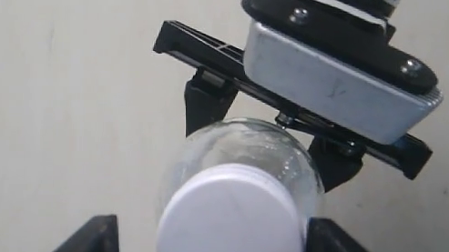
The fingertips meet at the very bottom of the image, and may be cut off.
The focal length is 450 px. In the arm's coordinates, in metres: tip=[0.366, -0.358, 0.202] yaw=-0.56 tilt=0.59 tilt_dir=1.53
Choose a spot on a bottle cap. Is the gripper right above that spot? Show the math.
Bottle cap: pixel (229, 251)
Where the gripper would land: (217, 250)
Error right in the picture ≈ 0.004 m
Error up in the picture ≈ 0.000 m
Picture right, in the arm's axes = (cos(yaw), sin(yaw)) = (cos(-0.56), sin(-0.56)) = (0.847, -0.531)
Picture up, in the arm's axes = (-sin(yaw), cos(yaw)) = (0.531, 0.847)
Move = error right × picture right + error up × picture up = 0.004 × (0.847, -0.531) + 0.000 × (0.531, 0.847) = (0.003, -0.002) m
New position = tip + move = (0.366, -0.358) + (0.003, -0.002) = (0.369, -0.360) m
Distance to move = √(0.003² + (-0.002)²) = 0.004 m
Lined up (within 0.02 m)? 0.004 < 0.02, so yes
